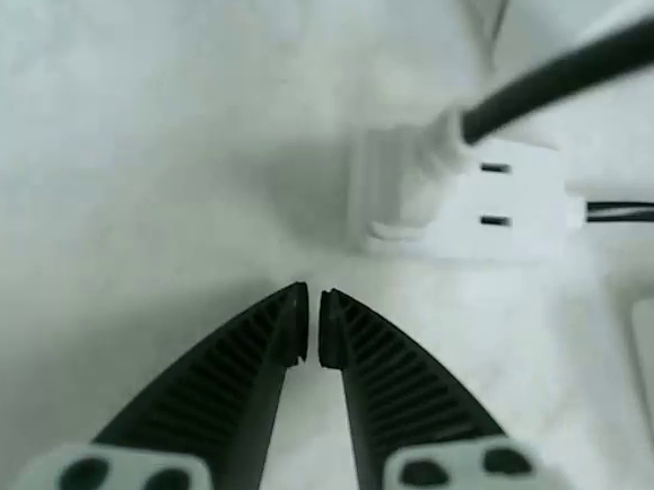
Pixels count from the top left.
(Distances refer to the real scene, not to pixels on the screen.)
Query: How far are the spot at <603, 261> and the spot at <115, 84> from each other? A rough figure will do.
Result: ~14 centimetres
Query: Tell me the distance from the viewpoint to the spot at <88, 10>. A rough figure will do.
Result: ~14 centimetres
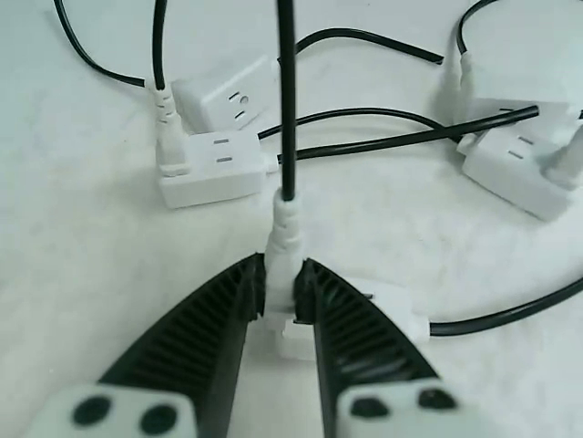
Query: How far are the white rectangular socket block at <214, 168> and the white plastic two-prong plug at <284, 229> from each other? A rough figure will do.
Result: ~7 centimetres
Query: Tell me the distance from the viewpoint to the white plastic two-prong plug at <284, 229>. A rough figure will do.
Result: ~12 centimetres
